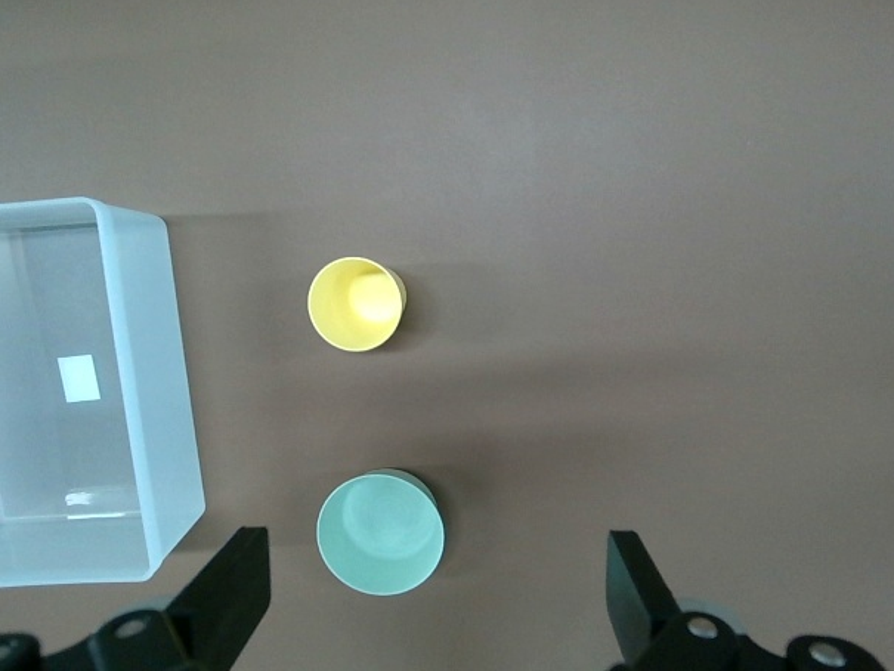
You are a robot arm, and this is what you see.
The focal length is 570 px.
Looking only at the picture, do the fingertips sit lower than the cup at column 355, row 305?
Yes

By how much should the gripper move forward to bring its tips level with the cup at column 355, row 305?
37.6 cm

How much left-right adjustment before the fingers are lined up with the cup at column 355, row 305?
Left 10.4 cm

